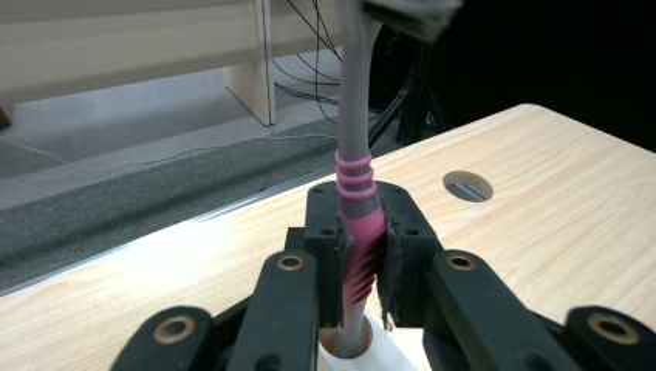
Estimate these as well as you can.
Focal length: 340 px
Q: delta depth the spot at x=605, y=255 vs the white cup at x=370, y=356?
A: 7 in
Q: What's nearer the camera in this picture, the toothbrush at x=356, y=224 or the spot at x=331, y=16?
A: the toothbrush at x=356, y=224
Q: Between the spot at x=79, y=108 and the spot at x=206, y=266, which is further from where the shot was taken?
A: the spot at x=79, y=108
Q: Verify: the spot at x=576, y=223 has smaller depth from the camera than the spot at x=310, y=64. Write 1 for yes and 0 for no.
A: 1
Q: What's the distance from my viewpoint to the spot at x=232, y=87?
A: 73 in
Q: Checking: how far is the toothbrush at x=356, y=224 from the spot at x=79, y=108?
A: 83 in
